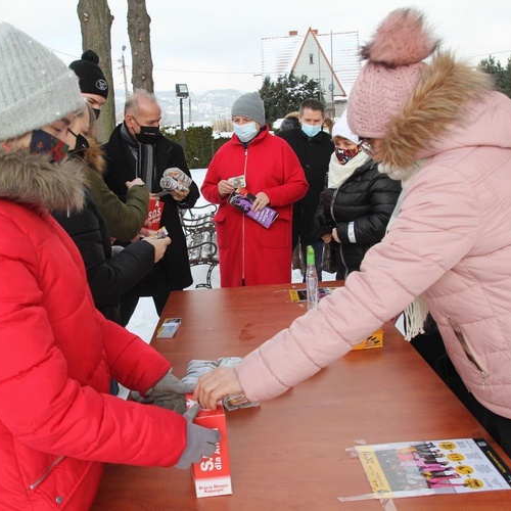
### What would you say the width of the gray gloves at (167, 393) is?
The gray gloves at (167, 393): about 0.10 metres.

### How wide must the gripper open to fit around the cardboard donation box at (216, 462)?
0.08 metres

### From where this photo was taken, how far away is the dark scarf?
It's roughly 3.52 metres from the lens.

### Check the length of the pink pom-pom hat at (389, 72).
Around 0.32 metres, longest side.

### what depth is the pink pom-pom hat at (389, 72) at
1.71 metres from the camera.

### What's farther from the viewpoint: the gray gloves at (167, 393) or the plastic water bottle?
The plastic water bottle lies farther out.

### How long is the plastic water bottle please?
Roughly 0.23 metres at its longest.

